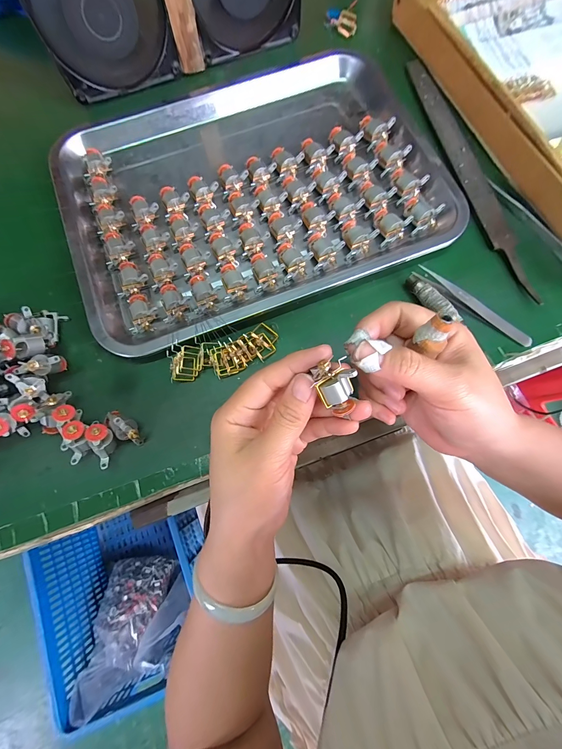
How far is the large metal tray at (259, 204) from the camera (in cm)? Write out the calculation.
Opposite edges: (71, 262), (429, 143)
Real span across the view ≈ 36.4 cm
Span in pixels = √((429 − 71)² + (262 − 143)²) = 377 px
Focal length ≈ 310 px
Distance = focal length × real span / span in pixels = 310 × 36.4 / 377 = 29.9 cm
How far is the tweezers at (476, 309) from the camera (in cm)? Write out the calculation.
Opposite edges: (418, 265), (531, 345)
Real span across the view ≈ 11.9 cm
Span in pixels = √((531 − 418)² + (345 − 265)²) = 138 px
Distance = focal length × real span / span in pixels = 310 × 11.9 / 138 = 26.7 cm
